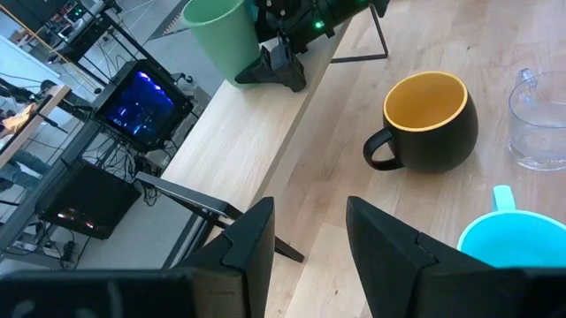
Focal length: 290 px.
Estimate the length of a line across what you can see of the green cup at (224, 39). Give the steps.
Physical size ≈ 7.4 cm
Opposite edges: (205, 51), (253, 22)
Size in pixels = √((253 − 205)² + (51 − 22)²) = 56 px
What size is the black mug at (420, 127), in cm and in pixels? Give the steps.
Physical size ≈ 11.8 cm
Opposite edges: (420, 73), (420, 171)
Size in pixels = 171 − 73 = 98 px
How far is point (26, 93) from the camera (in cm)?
224.1
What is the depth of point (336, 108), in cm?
53.5
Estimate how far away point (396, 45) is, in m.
0.545
